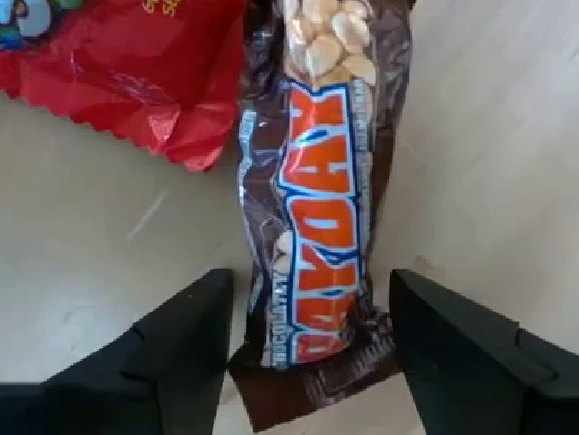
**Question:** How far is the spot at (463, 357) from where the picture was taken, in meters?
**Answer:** 0.07 meters

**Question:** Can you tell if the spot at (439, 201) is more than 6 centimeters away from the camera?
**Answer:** yes

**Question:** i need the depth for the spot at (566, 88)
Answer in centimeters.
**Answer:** 10 centimeters

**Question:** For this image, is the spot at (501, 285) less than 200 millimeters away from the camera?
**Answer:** yes

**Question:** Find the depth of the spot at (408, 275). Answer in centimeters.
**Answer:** 10 centimeters

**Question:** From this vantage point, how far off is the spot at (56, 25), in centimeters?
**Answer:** 7 centimeters

